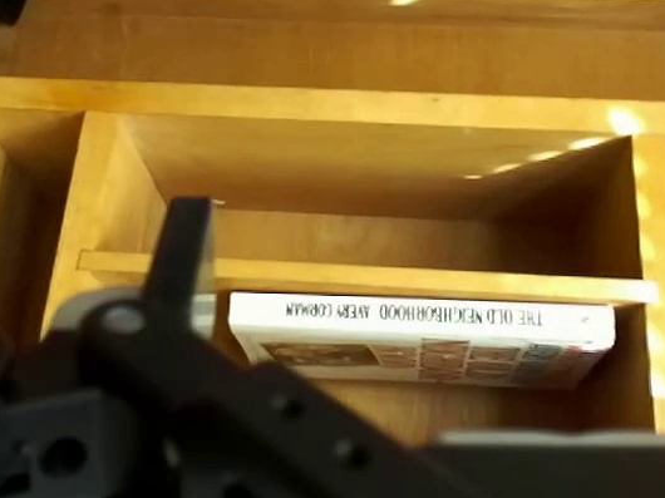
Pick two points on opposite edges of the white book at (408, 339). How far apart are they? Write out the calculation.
Physical size ≈ 17.7 cm
Endpoints: (234, 333), (610, 348)
Size in the image = √((610 − 234)² + (348 − 333)²) = 376 px
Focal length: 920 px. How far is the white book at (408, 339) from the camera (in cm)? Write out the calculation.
Depth = focal length × physical size / size in the image = 920 × 17.7 / 376 = 43.3 cm
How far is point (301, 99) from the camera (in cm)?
46.8
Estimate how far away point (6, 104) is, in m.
0.475
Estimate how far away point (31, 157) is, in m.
0.530
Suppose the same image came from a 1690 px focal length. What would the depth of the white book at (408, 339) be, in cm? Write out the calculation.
Depth = focal length × physical size / size in the image = 1690 × 17.7 / 376 = 79.6 cm
